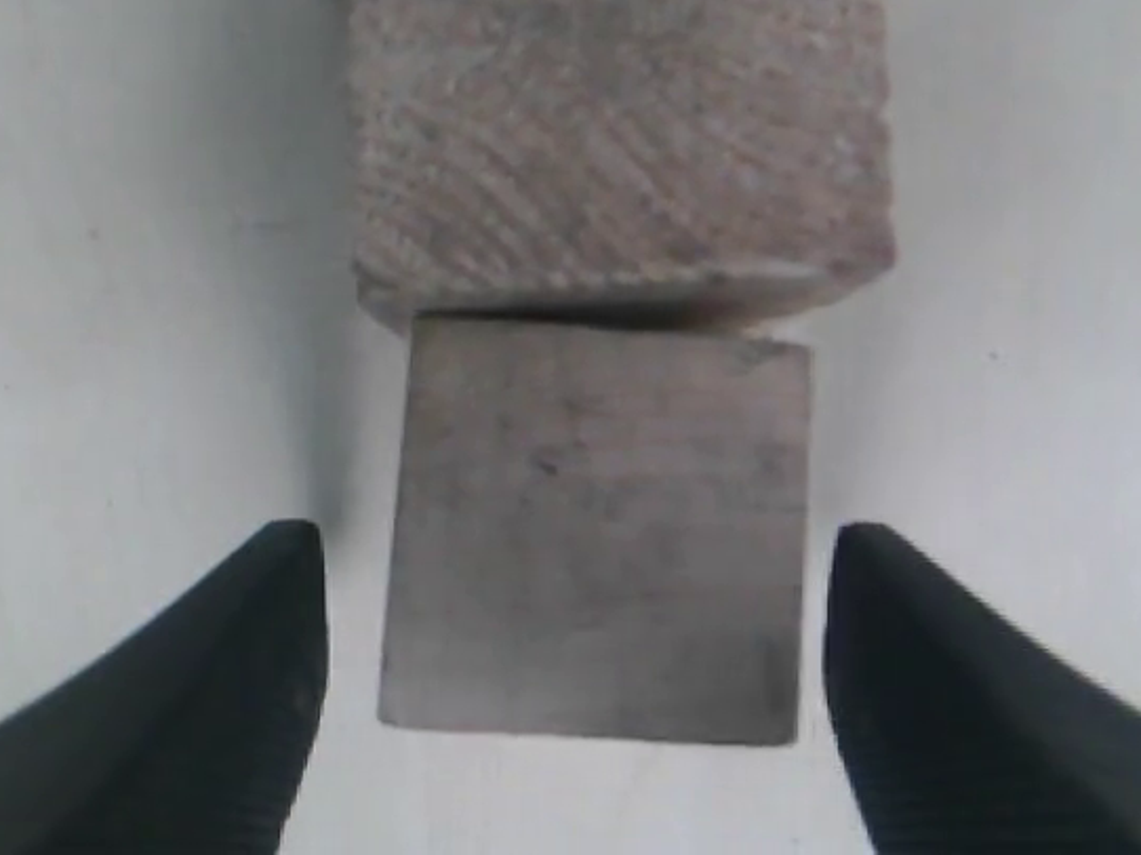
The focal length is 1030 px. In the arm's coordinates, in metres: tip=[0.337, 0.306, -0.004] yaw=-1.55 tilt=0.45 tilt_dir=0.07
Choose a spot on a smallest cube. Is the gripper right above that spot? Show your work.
Smallest cube: pixel (594, 531)
Where the gripper would land: (569, 590)
Error right in the picture ≈ 0.002 m
Error up in the picture ≈ 0.010 m
Picture right, in the arm's axes = (cos(yaw), sin(yaw)) = (cos(-1.55), sin(-1.55)) = (0.021, -1.000)
Picture up, in the arm's axes = (-sin(yaw), cos(yaw)) = (1.000, 0.021)
Move = error right * picture right + error up * picture up = 0.002 * (0.021, -1.000) + 0.010 * (1.000, 0.021) = (0.010, -0.002) m
New position = tip + move = (0.337, 0.306) + (0.010, -0.002) = (0.347, 0.304) m
Distance to move = sqrt(0.010^2 + (-0.002)^2) = 0.010 m
Lined up (within 0.02 m)? 0.010 < 0.02, so yes
